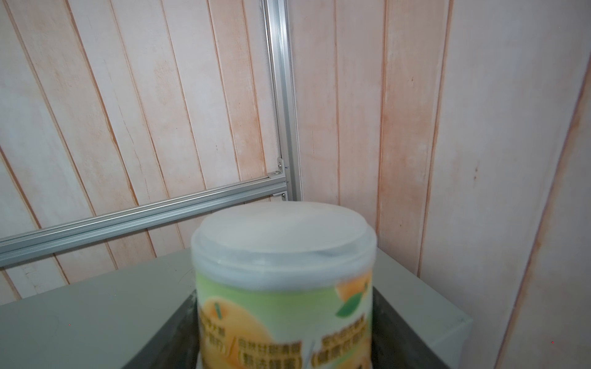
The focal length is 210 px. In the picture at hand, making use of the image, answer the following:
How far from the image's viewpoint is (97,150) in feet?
1.093

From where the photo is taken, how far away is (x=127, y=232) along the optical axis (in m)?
0.376

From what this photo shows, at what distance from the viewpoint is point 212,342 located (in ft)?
0.208

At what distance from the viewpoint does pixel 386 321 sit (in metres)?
0.073

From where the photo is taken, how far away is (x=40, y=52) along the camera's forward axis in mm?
286

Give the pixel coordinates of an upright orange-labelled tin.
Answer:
[285, 255]

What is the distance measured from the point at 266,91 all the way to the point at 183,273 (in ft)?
1.012

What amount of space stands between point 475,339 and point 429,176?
5.15 inches

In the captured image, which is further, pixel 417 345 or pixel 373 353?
pixel 373 353

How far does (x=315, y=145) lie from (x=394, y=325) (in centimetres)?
29.3

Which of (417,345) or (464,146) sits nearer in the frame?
(417,345)

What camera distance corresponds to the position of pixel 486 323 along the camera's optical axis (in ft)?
0.530

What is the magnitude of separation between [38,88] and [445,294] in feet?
1.820

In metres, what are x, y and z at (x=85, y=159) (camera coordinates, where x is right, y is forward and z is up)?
(-0.314, 0.331, 0.032)

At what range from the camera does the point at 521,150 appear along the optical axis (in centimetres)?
12.5

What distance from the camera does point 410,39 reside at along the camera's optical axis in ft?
0.560

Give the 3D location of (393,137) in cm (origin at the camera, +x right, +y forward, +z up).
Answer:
(11.2, 20.5, 4.0)

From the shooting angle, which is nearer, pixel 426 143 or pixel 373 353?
pixel 373 353
